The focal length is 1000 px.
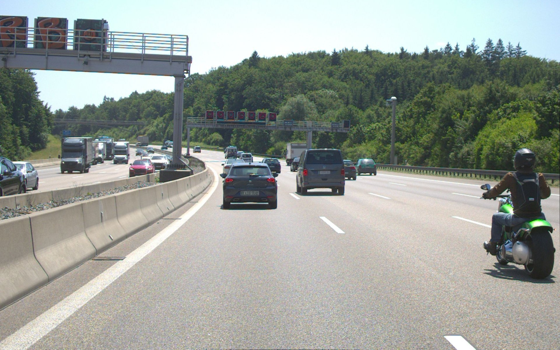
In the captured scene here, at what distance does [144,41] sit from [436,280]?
3757 cm

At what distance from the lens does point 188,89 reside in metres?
47.5

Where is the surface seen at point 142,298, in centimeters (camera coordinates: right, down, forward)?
(-148, 138, 1093)

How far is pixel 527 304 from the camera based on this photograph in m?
10.6

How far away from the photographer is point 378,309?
10.3m

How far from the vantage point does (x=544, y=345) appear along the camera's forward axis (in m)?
8.15

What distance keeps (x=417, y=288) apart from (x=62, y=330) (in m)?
4.62

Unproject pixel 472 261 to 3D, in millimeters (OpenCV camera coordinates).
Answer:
(2915, 1345, 15009)

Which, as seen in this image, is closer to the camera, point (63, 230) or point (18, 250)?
point (18, 250)

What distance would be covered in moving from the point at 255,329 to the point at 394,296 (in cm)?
265

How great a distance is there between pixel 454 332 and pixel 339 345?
1.26 meters

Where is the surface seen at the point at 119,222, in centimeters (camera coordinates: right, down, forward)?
(-287, 92, 1806)

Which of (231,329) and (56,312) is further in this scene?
(56,312)

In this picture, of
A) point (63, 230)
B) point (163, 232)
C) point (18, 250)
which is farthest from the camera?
point (163, 232)

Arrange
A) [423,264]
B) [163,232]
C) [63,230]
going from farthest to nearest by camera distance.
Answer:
[163,232], [423,264], [63,230]

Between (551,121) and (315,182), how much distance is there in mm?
44048

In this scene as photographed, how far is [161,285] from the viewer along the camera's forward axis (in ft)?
39.5

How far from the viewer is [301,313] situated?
9915 mm

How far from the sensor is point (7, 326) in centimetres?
921

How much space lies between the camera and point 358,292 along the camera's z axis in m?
11.5

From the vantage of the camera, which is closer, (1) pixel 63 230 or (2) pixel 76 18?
(1) pixel 63 230

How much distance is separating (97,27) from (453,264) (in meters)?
36.6

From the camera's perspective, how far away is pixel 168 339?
27.9 ft
